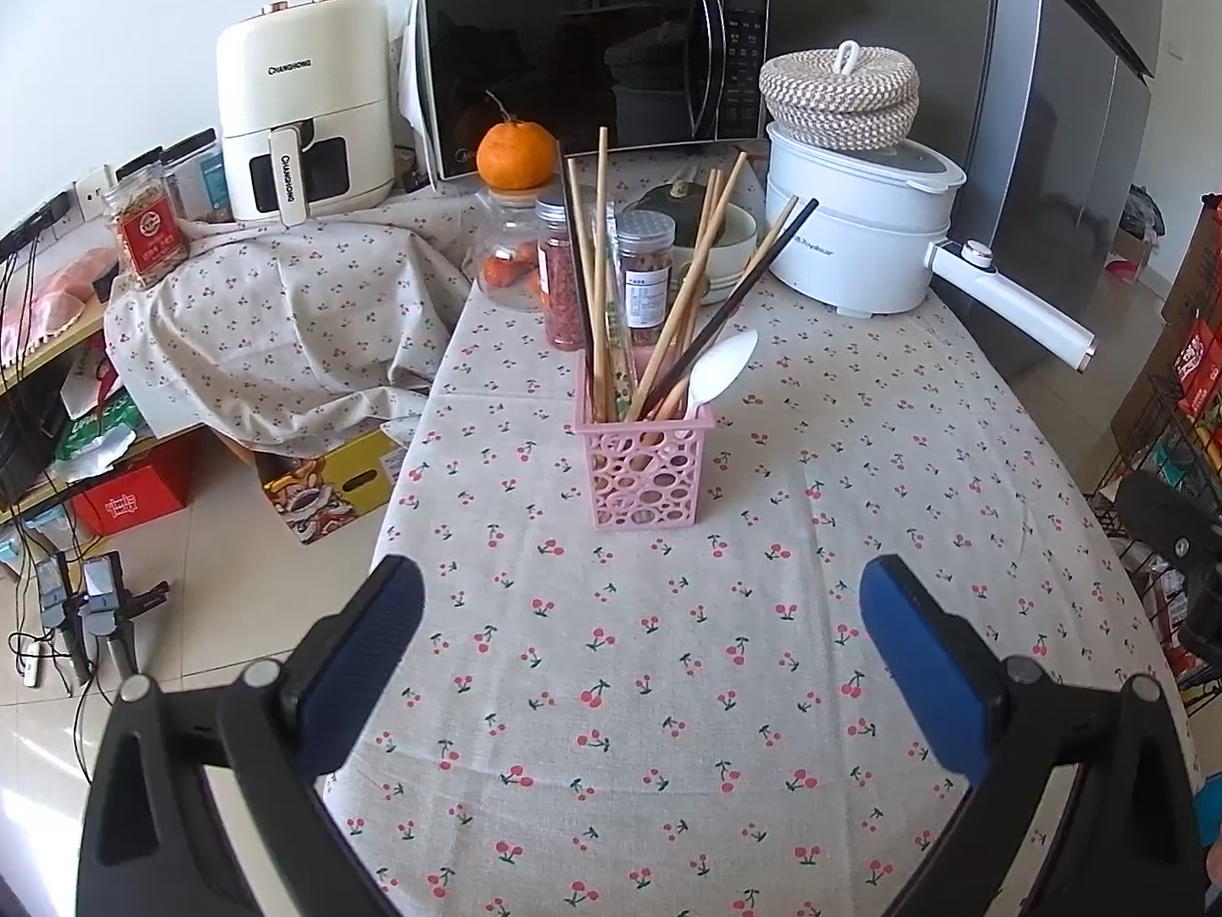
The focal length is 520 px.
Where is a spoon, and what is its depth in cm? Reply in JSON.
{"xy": [720, 377], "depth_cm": 28.0}
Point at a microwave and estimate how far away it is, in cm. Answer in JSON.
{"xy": [591, 72], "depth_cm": 52.6}
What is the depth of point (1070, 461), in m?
0.796
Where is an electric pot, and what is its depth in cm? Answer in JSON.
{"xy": [858, 220], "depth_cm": 46.5}
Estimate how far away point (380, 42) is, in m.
0.465
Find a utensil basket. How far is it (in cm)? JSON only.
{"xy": [644, 466], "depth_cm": 30.7}
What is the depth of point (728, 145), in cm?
73.8
